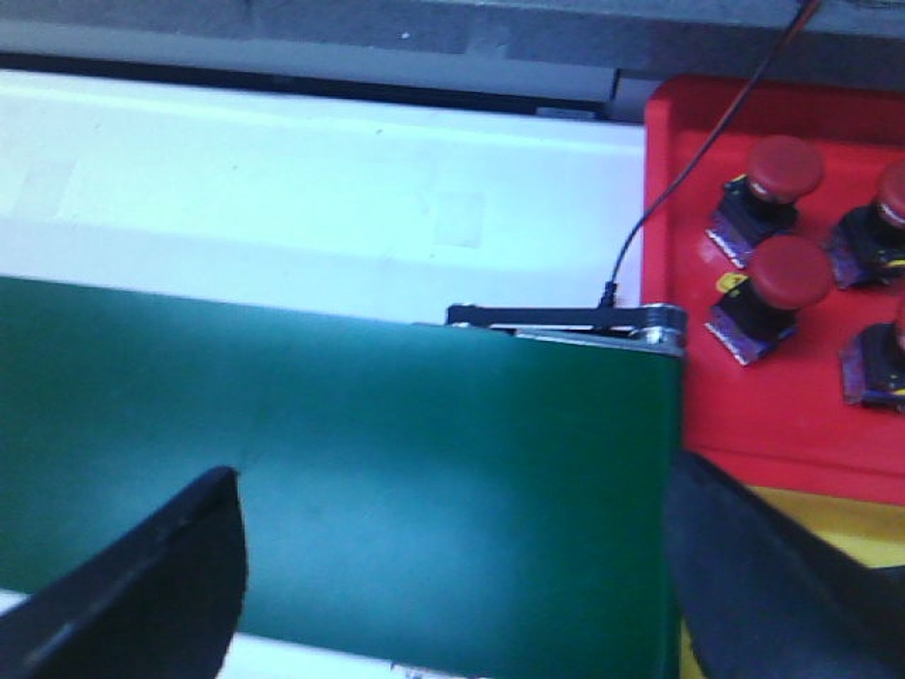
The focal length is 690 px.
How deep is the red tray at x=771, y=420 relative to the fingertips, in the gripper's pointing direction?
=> Around 233 millimetres.
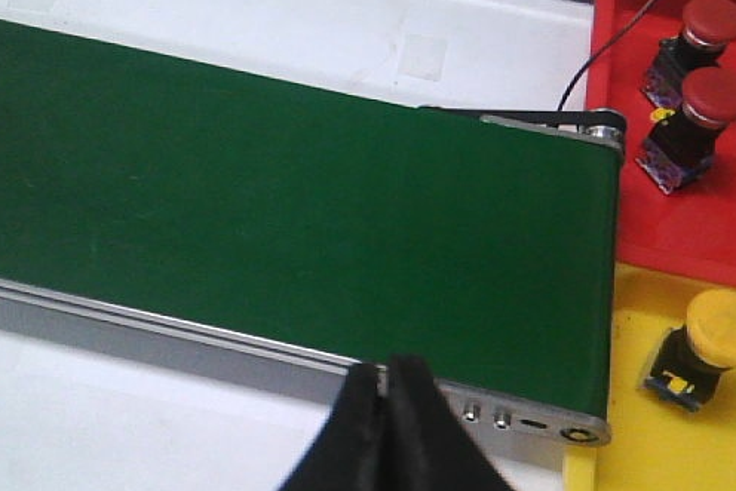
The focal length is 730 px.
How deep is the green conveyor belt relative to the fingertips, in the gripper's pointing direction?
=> Around 239 millimetres.
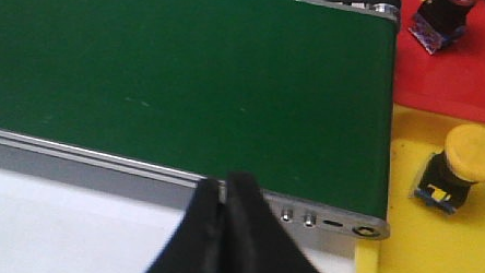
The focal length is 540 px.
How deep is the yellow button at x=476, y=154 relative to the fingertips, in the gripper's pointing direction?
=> Around 192 millimetres.
